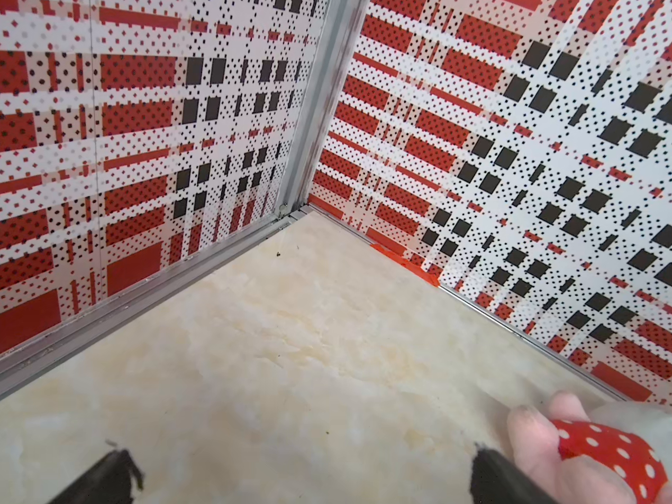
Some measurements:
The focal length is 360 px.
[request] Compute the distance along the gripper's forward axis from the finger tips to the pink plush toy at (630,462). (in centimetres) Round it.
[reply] Around 11 centimetres to go.
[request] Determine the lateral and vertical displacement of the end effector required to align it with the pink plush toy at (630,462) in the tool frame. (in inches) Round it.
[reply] It's 10 inches to the right and 6 inches down in the gripper's frame.
